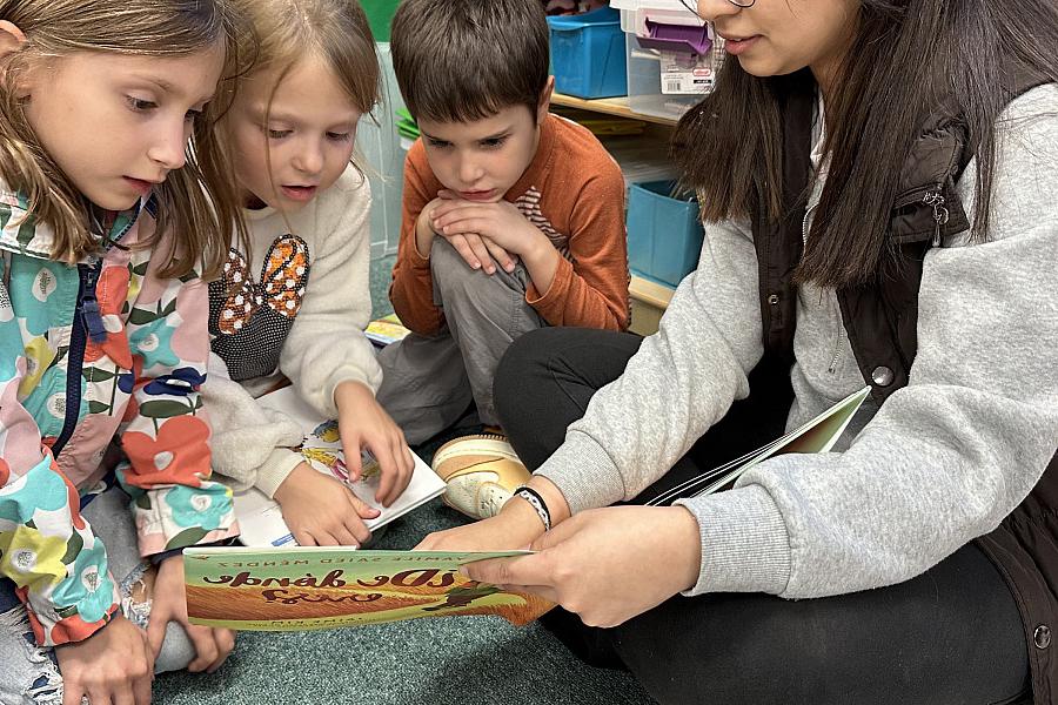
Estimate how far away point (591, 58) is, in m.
1.54
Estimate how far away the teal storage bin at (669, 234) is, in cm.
152.9
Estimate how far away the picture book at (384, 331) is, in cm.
148.7
